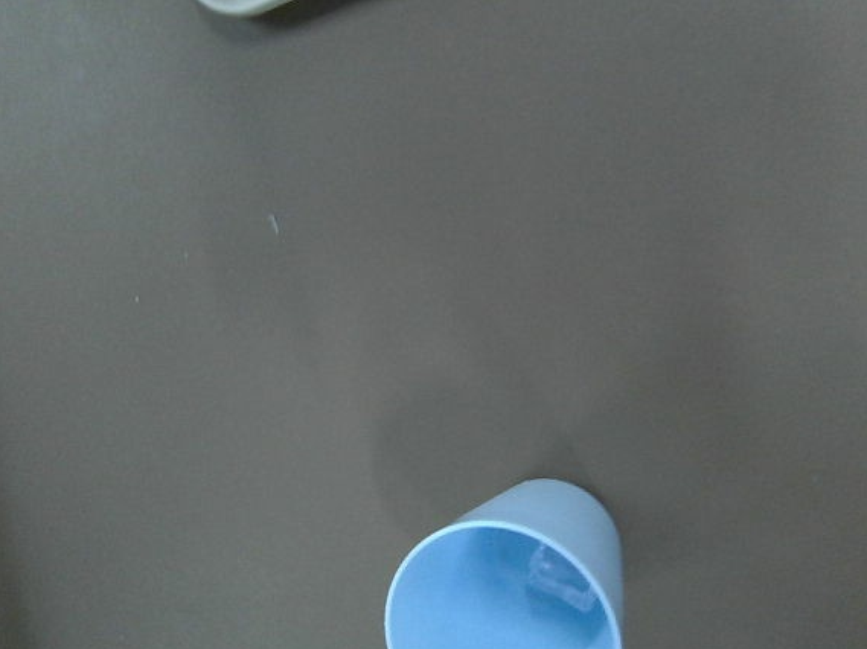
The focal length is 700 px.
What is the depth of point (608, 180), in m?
0.27
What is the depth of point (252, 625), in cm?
34.9
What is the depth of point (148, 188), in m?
0.35
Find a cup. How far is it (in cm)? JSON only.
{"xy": [506, 602], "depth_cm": 28.7}
